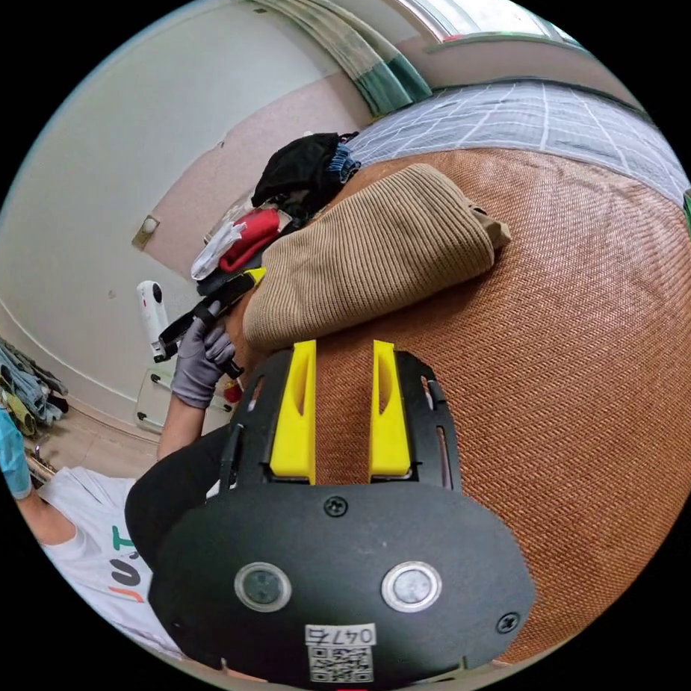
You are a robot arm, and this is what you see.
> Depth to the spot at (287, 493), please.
approx. 0.047 m
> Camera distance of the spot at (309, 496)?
approx. 0.046 m
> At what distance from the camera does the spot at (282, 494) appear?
approx. 0.046 m
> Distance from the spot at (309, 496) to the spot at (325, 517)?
approx. 0.007 m
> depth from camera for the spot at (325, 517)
approx. 0.042 m
